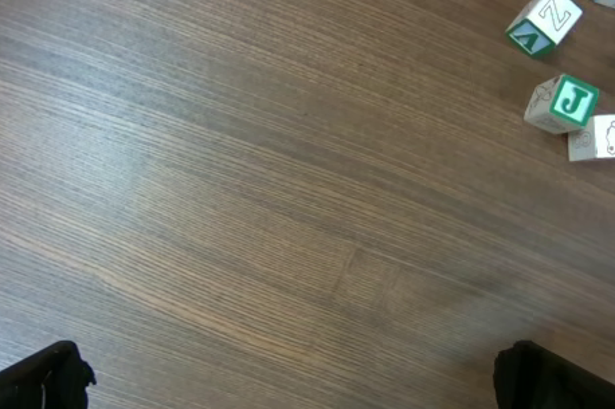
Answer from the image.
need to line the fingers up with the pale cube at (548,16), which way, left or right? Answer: Right, as far as I can tell.
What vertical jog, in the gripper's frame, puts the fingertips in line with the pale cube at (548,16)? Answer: Go 6.1 centimeters up.
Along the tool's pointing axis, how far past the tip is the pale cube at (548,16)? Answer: Approx. 26.4 centimeters.
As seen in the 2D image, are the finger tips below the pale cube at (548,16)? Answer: Yes.
